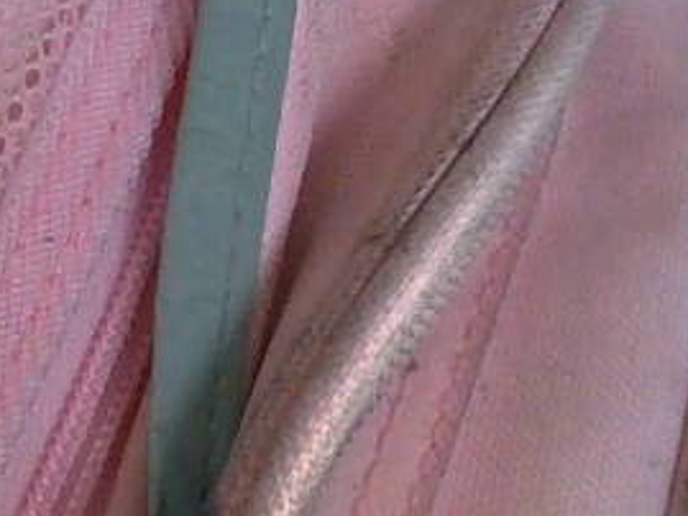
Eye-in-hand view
Q: What's the length of the vector from pixel (218, 146) to pixel (392, 330)? Report lengths in meters.
A: Roughly 0.024 m.
Q: distance pixel (228, 353) and pixel (367, 215)
Report lengths in meters.
A: Roughly 0.018 m.
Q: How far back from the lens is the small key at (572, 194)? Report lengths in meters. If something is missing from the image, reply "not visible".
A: not visible
Q: What's the straight distance from the grey strip at (241, 44) over to pixel (264, 341)? Report lengths in meters. If something is missing from the image, reply "not visible".
A: Roughly 0.028 m.
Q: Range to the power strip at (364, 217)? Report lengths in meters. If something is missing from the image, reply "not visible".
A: not visible
